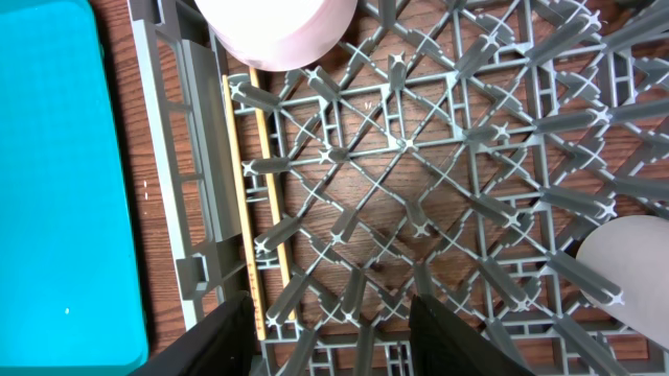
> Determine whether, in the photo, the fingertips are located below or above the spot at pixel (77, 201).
In the photo, the fingertips are below the spot at pixel (77, 201).
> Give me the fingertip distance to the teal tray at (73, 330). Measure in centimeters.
Distance is 41.8 centimeters.
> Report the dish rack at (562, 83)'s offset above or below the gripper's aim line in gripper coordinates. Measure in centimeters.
Go 3.7 centimeters up.
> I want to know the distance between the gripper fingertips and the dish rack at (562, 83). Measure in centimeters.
It measures 26.4 centimeters.
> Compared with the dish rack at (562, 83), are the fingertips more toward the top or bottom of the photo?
The fingertips are nearer the bottom of the photo than the dish rack at (562, 83).
